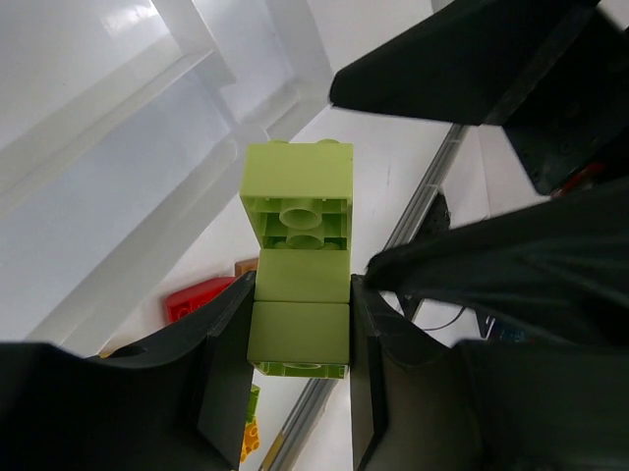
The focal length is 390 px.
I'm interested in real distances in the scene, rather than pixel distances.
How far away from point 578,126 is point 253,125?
0.682 feet

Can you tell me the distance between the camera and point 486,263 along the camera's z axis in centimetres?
9.0

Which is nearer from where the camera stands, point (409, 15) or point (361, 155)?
point (361, 155)

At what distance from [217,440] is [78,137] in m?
0.199

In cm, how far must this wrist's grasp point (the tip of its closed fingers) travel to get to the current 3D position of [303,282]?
2.2

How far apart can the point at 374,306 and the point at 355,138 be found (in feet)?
1.163

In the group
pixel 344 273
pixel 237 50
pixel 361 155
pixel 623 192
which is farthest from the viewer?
pixel 361 155

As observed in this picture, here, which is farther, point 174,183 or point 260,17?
point 260,17

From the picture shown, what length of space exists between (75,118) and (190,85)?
8.0 cm

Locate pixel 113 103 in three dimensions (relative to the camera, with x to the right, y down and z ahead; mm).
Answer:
(-120, -81, 229)

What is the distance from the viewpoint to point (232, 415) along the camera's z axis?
0.106 meters

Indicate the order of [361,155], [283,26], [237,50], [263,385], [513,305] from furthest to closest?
1. [361,155]
2. [263,385]
3. [283,26]
4. [237,50]
5. [513,305]

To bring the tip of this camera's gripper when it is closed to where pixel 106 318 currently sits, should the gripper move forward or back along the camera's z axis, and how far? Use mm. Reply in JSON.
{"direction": "forward", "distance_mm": 88}

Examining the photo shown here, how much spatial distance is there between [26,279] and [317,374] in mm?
176

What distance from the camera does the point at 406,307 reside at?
59.5 cm

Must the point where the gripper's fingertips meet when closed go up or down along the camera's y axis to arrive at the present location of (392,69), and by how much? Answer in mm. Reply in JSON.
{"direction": "up", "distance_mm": 74}

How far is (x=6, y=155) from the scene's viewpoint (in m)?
0.193

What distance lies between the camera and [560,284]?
0.104 metres

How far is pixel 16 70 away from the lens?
192mm

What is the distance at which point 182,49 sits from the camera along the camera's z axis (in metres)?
0.255

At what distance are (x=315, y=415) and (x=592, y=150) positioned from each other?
397 millimetres

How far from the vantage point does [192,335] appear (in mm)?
85

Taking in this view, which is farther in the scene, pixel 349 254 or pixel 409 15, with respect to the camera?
pixel 409 15

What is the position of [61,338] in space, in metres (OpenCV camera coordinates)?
(-0.149, 0.058, 0.224)

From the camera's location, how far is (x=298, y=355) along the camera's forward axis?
11.8 centimetres

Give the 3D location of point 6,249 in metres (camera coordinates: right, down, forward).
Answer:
(-0.160, 0.006, 0.199)

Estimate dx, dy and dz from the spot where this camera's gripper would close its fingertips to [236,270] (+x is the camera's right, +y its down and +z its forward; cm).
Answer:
(-5.9, 1.0, 17.4)
